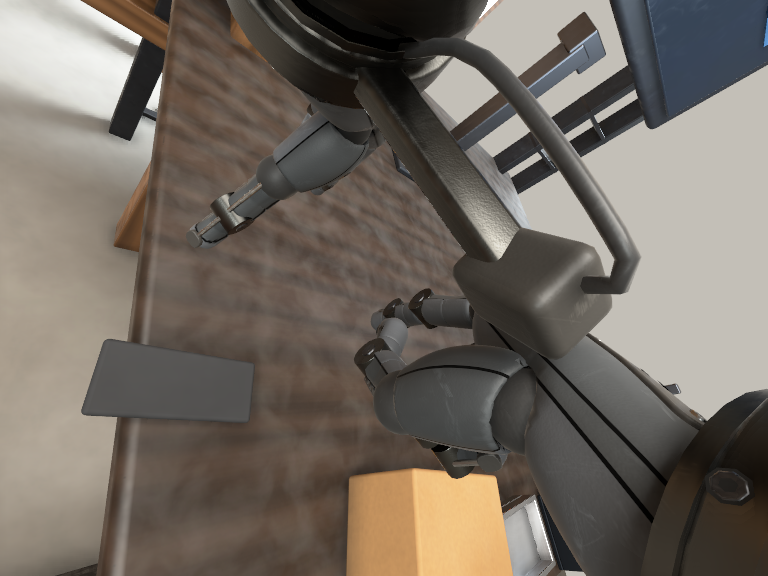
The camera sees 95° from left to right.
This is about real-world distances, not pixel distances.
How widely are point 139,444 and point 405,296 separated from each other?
0.439m

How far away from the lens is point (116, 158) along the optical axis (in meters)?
1.107

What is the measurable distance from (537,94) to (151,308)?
0.890 metres

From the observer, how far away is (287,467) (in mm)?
353

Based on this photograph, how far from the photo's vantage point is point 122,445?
272 mm

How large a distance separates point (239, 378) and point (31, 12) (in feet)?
5.101

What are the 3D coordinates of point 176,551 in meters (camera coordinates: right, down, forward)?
(-0.158, 0.201, 0.266)

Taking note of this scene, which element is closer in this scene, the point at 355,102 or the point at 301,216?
the point at 355,102

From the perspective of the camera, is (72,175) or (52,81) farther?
(52,81)

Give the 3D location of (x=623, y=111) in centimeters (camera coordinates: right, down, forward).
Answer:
(102.6, -75.6, 149.4)

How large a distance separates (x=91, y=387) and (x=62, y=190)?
40.45 inches

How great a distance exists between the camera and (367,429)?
447 mm

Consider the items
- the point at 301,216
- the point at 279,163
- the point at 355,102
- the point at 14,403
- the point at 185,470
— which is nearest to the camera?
the point at 355,102

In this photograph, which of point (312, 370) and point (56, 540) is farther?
point (56, 540)

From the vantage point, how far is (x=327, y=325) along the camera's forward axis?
46.8cm

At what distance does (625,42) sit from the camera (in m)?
0.724

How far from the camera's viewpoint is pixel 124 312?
95.4cm

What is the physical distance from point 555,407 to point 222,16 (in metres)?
0.752

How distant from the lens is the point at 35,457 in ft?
2.401

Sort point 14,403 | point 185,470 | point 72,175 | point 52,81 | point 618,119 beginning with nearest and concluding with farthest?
1. point 185,470
2. point 14,403
3. point 72,175
4. point 52,81
5. point 618,119

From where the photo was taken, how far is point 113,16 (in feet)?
2.760

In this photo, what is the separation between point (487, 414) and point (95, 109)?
5.040 feet

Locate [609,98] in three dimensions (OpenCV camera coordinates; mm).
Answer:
(862, -724, 1333)
